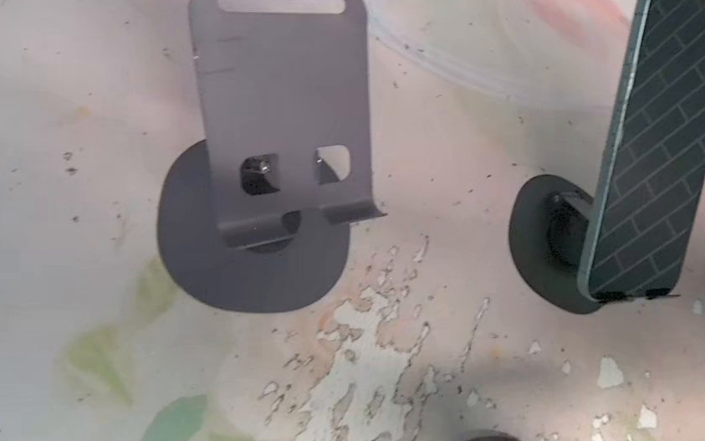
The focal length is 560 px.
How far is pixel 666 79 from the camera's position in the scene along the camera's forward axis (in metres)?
0.240

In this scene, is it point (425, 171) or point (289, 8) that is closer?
point (289, 8)

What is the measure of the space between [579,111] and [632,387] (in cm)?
18.3

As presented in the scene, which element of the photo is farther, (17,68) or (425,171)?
(425,171)

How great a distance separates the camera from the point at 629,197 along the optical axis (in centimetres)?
25.4

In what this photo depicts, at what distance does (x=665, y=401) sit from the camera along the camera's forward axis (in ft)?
1.044

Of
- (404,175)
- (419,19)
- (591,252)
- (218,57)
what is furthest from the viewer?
(419,19)

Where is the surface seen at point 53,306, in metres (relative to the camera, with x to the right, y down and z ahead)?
(-0.108, 0.030, 0.256)

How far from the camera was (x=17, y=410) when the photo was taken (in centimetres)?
24.1

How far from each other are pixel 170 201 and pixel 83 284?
45 mm

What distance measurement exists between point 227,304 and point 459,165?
145 mm

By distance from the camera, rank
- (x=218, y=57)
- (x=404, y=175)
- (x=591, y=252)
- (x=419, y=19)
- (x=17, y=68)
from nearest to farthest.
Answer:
(x=218, y=57)
(x=591, y=252)
(x=17, y=68)
(x=404, y=175)
(x=419, y=19)

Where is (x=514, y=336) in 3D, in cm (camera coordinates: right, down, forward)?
(9.1, 6.2, 30.5)

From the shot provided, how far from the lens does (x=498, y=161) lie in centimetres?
34.3

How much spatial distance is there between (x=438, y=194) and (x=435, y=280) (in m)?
0.048

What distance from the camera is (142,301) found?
0.867 feet

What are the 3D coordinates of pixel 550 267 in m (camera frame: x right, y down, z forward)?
(0.120, 0.028, 0.326)

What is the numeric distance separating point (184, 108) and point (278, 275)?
8.8 centimetres

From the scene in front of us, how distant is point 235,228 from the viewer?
0.223 meters

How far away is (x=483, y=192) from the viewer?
33.2 cm

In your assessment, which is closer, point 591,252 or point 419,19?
point 591,252

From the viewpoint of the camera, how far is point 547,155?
1.176 ft

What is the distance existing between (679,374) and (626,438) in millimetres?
63
